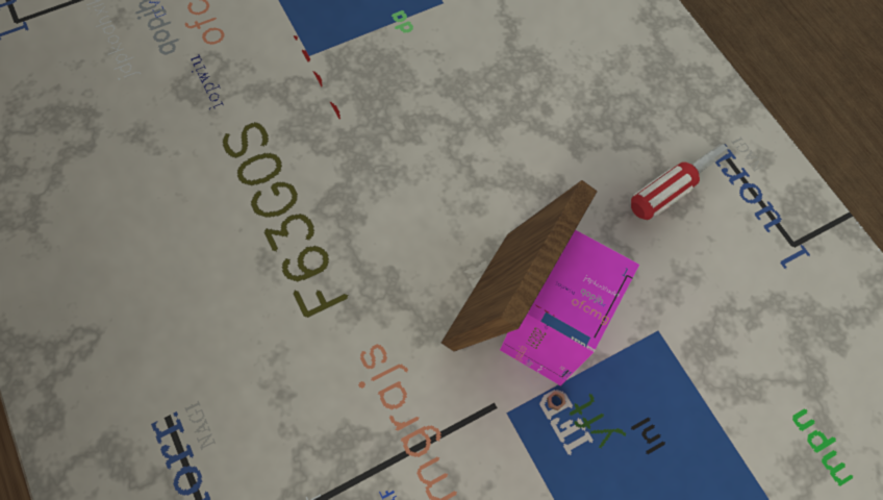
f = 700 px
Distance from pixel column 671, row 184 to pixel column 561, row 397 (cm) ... 15.6 centimeters
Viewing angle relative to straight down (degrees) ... 22°
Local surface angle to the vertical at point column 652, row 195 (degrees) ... 83°
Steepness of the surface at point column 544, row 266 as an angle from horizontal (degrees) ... 15°
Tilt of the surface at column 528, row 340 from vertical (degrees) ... 0°
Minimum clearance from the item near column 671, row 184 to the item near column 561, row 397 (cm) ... 12.8 centimeters
